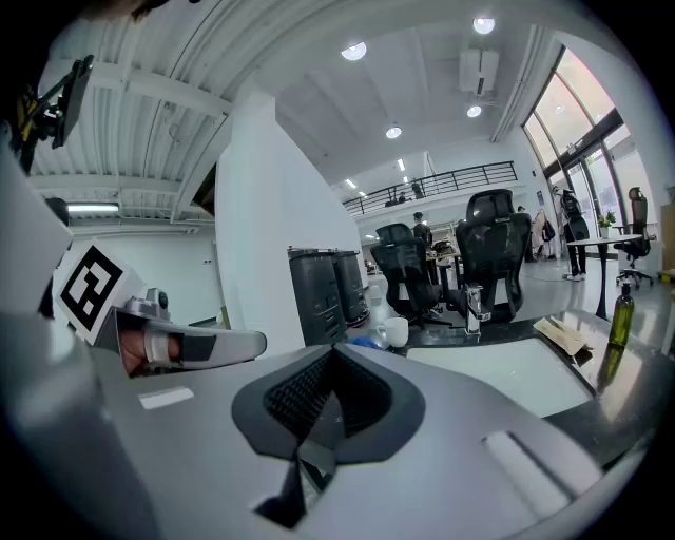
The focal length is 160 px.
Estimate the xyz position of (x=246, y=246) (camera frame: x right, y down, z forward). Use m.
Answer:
(-0.492, -0.112, 0.791)

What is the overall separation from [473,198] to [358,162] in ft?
20.197

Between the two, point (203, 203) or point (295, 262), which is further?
point (203, 203)

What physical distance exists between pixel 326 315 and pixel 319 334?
0.580 ft

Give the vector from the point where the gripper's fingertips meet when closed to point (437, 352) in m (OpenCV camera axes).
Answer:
(0.309, 0.207, 0.294)

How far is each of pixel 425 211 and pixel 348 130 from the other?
3.865 metres

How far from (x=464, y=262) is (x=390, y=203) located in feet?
18.559

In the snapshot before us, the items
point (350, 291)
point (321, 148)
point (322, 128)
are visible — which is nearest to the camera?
point (350, 291)

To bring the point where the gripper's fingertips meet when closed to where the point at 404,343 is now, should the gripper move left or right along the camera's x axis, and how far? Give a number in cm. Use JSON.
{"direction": "right", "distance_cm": 22.6}

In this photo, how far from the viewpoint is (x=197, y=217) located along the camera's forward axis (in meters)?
2.660

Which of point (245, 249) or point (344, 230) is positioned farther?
point (344, 230)

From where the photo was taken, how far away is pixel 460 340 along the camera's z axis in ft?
1.373

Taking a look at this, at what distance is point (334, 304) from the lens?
1469 mm

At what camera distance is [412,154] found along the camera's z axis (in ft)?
16.469

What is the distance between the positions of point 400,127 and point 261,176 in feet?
19.162

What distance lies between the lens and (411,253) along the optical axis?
46.90 inches

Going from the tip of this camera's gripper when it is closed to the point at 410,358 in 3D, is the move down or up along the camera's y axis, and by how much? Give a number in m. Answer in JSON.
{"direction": "down", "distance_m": 0.216}

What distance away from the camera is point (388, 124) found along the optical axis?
4.049 metres

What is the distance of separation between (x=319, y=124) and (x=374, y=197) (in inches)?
133.99

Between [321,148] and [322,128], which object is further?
[321,148]

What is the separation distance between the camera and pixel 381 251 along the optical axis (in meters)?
1.371

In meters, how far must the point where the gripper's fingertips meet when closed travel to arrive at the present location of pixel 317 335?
1.234

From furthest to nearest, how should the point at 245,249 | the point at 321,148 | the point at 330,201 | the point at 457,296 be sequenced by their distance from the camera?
1. the point at 321,148
2. the point at 330,201
3. the point at 457,296
4. the point at 245,249

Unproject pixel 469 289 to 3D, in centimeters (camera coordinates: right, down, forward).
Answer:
(41.7, 7.1, 41.3)

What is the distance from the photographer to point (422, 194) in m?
5.231

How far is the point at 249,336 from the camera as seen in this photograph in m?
0.130

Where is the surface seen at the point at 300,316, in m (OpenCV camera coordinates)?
(-0.297, 0.401, 1.225)
